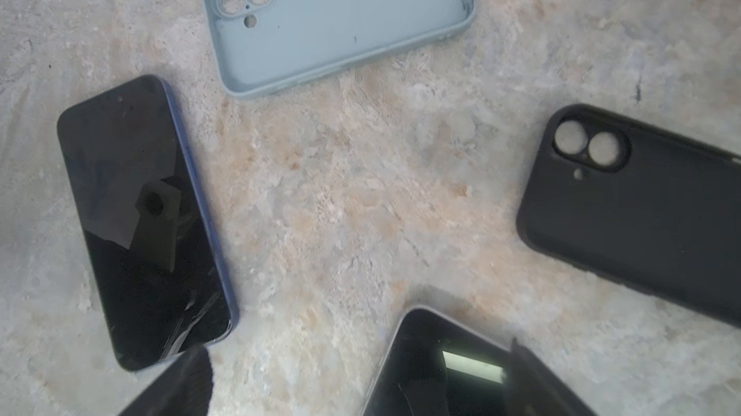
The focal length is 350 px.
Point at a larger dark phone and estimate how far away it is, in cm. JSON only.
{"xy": [717, 232], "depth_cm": 17.3}
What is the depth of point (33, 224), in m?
0.214
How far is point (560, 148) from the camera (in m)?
0.188
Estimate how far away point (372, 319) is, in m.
0.190
